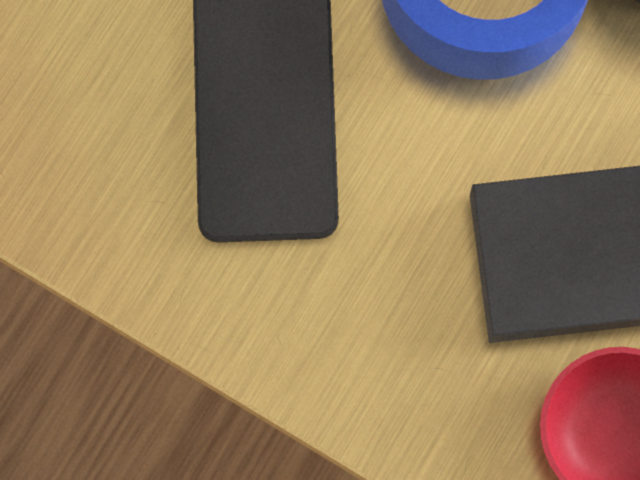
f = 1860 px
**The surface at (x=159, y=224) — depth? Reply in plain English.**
In camera coordinates, the surface at (x=159, y=224) has a depth of 957 mm.

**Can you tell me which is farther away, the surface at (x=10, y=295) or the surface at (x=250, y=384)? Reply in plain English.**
Measured from the camera, the farther of the surface at (x=10, y=295) and the surface at (x=250, y=384) is the surface at (x=10, y=295).

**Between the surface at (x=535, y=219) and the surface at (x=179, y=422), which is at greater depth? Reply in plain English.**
As for the surface at (x=535, y=219) and the surface at (x=179, y=422), the farther away is the surface at (x=179, y=422).

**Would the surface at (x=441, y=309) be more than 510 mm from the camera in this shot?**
yes

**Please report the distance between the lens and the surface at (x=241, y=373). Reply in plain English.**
Measured from the camera, the surface at (x=241, y=373) is 941 mm away.

